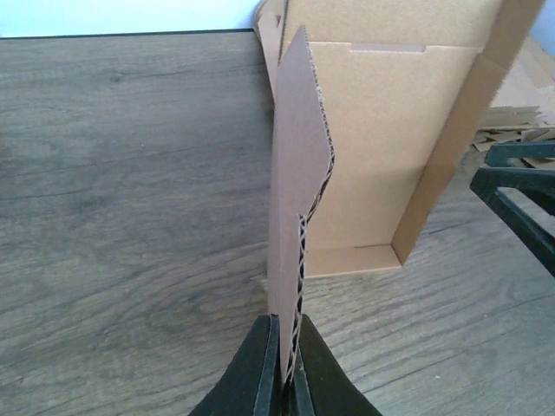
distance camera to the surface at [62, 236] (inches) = 12.5
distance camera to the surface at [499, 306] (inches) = 14.1
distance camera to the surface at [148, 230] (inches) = 13.2
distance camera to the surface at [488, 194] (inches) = 8.2
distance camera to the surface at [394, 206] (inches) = 11.8
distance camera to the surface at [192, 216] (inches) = 13.8
